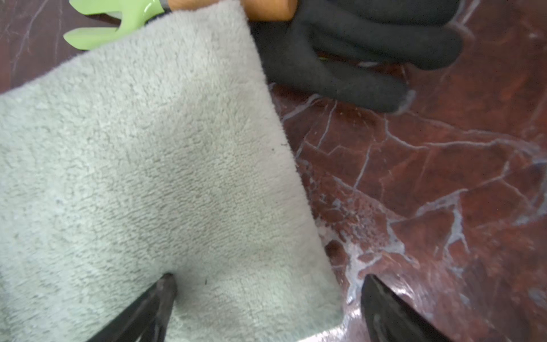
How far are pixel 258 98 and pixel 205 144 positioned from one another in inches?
1.34

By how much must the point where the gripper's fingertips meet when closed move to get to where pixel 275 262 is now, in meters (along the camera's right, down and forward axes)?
(0.003, -0.008, 0.001)

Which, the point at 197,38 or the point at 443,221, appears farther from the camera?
the point at 443,221

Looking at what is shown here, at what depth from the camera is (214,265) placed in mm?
97

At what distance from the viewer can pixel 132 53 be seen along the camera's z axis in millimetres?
91

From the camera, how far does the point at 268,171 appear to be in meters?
0.097

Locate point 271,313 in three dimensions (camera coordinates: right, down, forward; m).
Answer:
(0.001, 0.066, 0.097)

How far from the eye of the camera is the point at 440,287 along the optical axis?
4.53 inches

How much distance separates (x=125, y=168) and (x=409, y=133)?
15.9 cm

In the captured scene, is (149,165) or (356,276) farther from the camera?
(356,276)

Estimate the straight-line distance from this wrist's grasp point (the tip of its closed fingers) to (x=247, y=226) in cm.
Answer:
2.8

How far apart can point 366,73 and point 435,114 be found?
0.169 ft

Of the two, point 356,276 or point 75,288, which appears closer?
point 75,288

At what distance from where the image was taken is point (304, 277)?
3.80 inches

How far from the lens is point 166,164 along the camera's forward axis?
92 millimetres

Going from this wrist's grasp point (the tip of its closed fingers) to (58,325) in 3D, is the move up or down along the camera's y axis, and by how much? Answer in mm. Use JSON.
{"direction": "down", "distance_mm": 19}

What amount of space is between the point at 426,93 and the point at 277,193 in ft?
0.356

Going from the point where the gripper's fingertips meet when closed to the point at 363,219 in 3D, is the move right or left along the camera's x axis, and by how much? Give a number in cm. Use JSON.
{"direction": "right", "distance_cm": 6.1}

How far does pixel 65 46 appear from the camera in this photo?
0.168 meters

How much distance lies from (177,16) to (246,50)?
0.036m

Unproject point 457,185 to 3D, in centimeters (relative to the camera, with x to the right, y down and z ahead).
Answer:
(11.2, 0.8, 11.4)

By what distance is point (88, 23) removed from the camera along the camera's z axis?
6.33 inches

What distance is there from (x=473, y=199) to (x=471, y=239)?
0.072ft

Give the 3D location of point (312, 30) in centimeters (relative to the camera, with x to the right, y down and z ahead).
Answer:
(2.5, -7.6, 11.0)

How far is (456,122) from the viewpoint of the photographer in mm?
114
